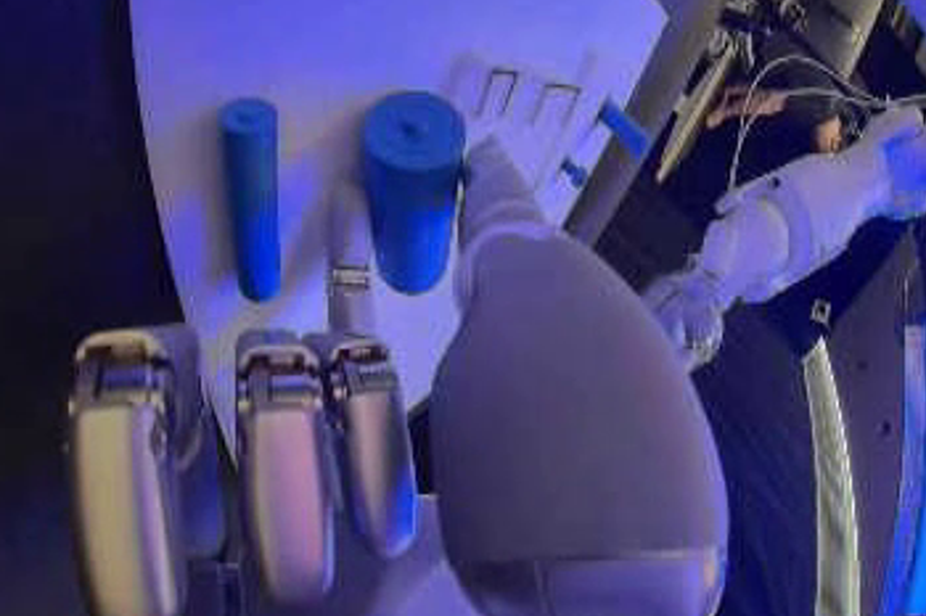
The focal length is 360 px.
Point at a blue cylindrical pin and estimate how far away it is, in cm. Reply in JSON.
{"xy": [250, 125], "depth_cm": 7.2}
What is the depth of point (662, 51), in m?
0.30
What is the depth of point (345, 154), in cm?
11.7
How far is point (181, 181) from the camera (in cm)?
8.2
